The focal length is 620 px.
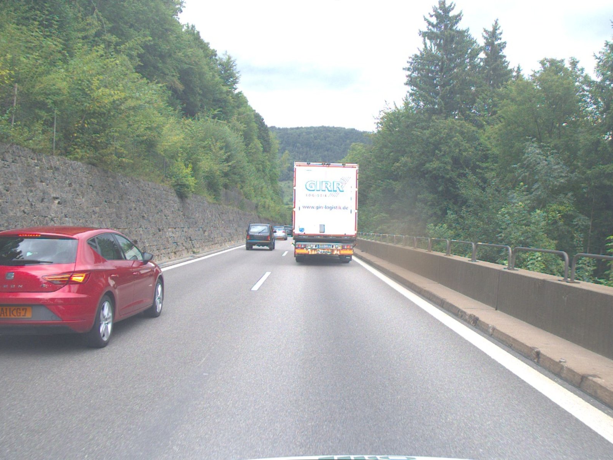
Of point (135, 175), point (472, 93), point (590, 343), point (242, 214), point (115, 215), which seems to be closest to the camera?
point (590, 343)

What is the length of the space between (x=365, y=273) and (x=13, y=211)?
36.5 feet

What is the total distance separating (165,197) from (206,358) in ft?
71.3

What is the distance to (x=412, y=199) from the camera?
5296 centimetres

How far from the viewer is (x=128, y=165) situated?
23513mm

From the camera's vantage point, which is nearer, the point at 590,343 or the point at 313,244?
the point at 590,343

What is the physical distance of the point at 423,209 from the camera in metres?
46.8

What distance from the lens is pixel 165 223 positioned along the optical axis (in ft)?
88.2

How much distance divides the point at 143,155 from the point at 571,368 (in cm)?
2218

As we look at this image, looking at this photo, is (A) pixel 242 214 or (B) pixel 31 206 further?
(A) pixel 242 214

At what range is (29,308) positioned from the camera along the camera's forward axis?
6.16 metres

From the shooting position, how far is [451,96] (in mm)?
54264

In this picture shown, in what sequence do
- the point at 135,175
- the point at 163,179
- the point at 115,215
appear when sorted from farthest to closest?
the point at 163,179, the point at 135,175, the point at 115,215

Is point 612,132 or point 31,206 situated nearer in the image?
point 31,206

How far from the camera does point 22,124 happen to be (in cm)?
1562

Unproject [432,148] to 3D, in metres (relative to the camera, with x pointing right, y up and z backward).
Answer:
(10.43, 6.45, -50.68)

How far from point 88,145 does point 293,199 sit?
7.53 meters

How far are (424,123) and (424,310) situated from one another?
41.7 m

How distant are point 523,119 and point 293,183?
46.4 feet

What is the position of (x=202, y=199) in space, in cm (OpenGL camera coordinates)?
(-635, 179, -3829)

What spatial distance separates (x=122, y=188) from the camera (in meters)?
21.8

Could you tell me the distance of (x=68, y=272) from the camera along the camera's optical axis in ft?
21.7

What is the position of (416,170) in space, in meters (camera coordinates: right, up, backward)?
(9.42, 4.83, -52.68)
